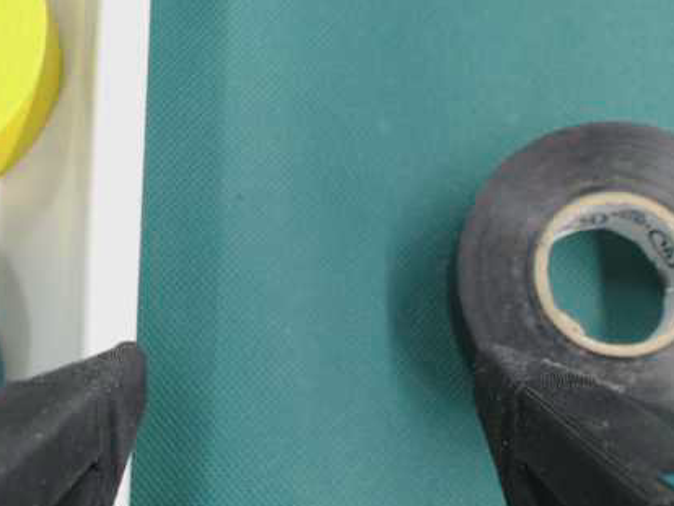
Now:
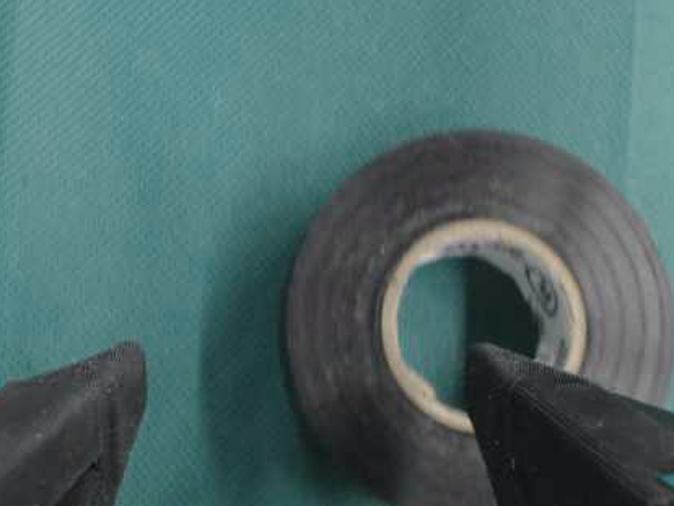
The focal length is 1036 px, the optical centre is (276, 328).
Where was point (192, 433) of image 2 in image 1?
[386, 384]
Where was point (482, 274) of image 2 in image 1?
[611, 239]
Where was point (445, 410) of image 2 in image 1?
[593, 341]
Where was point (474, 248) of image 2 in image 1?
[603, 219]
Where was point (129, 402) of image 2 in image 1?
on the gripper
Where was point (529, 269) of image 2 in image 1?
[652, 231]
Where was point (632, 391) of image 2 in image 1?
out of view
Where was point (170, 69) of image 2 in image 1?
[345, 104]
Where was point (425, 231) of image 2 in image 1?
[564, 203]
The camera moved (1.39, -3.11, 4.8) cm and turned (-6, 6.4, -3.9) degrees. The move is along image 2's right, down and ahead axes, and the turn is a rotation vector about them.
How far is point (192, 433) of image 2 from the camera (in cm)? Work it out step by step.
In image 1: (386, 384)
Lens distortion: small
Without the rotation = (386, 384) rotated by (6, -6.4, 3.9) degrees = (269, 279)
Disparity in y = 279 - 433 = -154 px
Pixels from centre = 279 - 328 = -49 px
Depth = (focal length × move down - pixels from centre × move ahead) / disparity = (1036 × (-3.11) - (-49) × 4.8) / (-154) = (-3221.96 - (-235.2)) / (-154) = -2986.76 / (-154) = 19.4 cm
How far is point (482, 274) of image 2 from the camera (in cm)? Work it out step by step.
In image 1: (611, 239)
Lens distortion: small
Without the rotation = (611, 239) rotated by (6, -6.4, 3.9) degrees = (499, 151)
Disparity in y = 151 - 274 = -123 px
Pixels from centre = 151 - 328 = -177 px
Depth = (focal length × move down - pixels from centre × move ahead) / disparity = (1036 × (-3.11) - (-177) × 4.8) / (-123) = (-3221.96 - (-849.6)) / (-123) = -2372.36 / (-123) = 19.3 cm
